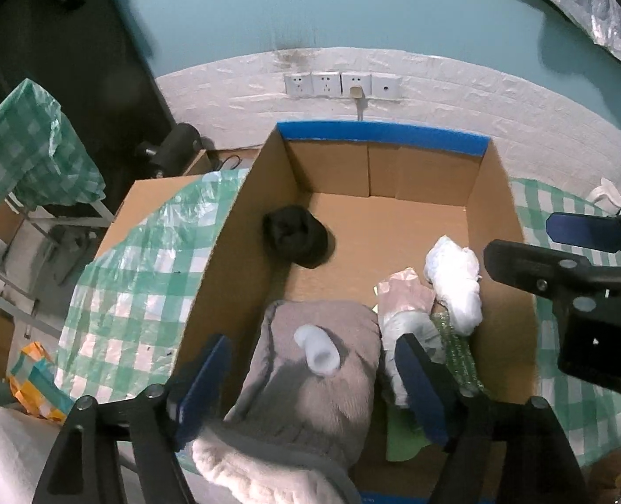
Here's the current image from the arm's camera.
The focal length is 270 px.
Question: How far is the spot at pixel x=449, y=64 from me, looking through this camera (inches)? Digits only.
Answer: 20.5

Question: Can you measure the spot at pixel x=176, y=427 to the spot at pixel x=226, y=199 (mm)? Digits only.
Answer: 350

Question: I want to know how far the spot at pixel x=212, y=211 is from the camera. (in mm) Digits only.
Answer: 370

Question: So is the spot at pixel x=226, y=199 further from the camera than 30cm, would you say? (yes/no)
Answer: Yes.

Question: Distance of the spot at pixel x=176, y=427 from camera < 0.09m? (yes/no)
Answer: Yes.

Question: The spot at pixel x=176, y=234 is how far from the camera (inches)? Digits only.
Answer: 14.1

